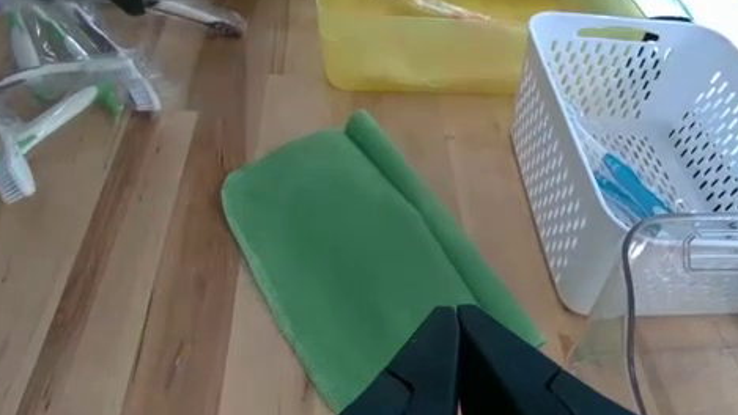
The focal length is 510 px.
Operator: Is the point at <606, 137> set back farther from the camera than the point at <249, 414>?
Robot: yes
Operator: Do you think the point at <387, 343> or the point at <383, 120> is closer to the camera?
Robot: point at <387, 343>
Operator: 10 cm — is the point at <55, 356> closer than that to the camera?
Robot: no
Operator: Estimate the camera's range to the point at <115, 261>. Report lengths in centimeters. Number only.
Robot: 29.0
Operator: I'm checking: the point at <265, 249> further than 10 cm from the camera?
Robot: yes
